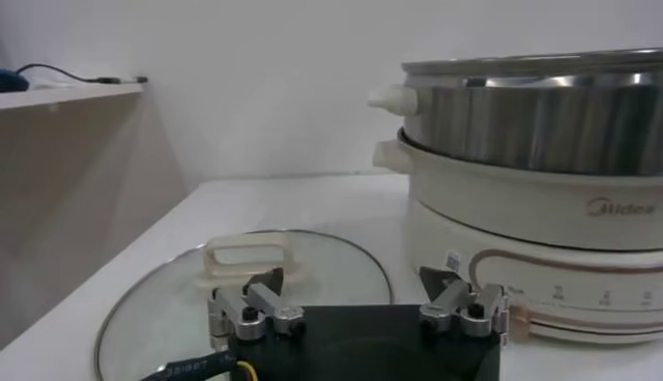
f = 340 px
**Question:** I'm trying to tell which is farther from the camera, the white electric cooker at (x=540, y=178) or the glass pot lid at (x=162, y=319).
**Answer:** glass pot lid

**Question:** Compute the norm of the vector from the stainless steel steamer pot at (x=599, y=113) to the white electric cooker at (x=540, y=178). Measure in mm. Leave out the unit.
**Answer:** 50

